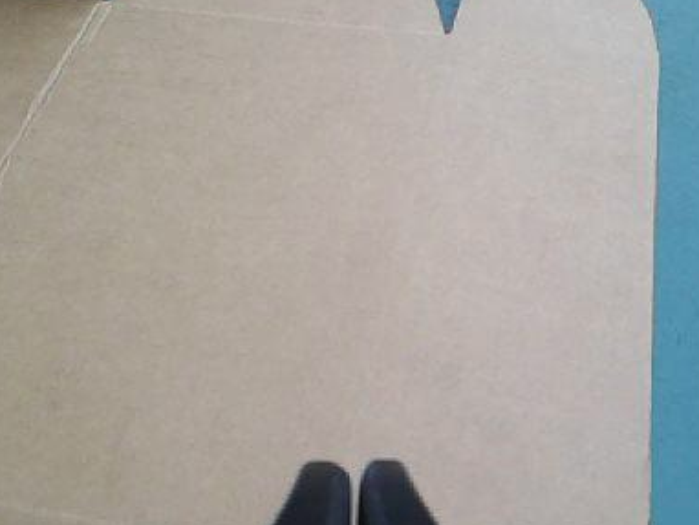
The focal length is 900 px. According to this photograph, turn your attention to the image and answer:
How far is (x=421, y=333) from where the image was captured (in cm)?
34.3

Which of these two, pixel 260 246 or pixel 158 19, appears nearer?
pixel 260 246

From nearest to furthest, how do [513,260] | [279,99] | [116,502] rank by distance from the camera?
[116,502]
[513,260]
[279,99]

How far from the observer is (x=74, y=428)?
317 millimetres

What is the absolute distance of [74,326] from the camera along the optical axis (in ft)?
1.132

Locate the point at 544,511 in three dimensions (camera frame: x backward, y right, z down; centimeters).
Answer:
(-29.8, 6.4, 8.2)

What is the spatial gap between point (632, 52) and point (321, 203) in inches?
7.08

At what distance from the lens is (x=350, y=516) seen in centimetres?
10.2

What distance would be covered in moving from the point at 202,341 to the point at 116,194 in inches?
3.49

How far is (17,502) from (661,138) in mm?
305

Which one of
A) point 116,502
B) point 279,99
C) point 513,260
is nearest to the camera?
point 116,502

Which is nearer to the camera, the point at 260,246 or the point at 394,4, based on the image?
the point at 260,246

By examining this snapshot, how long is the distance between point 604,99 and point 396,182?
111 millimetres

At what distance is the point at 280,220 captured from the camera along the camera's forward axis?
0.380m

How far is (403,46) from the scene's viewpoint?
45.2 cm

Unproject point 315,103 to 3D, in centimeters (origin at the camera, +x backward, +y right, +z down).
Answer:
(-42.7, -1.6, -7.5)

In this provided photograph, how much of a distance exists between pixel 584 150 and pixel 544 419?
140mm

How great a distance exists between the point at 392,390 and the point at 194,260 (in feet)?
0.327

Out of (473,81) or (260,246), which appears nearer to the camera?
(260,246)

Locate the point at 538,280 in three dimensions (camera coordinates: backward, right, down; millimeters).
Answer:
(-359, 75, 7)

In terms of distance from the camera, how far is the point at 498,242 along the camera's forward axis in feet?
1.220

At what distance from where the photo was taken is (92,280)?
359 mm

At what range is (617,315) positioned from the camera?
0.348 m
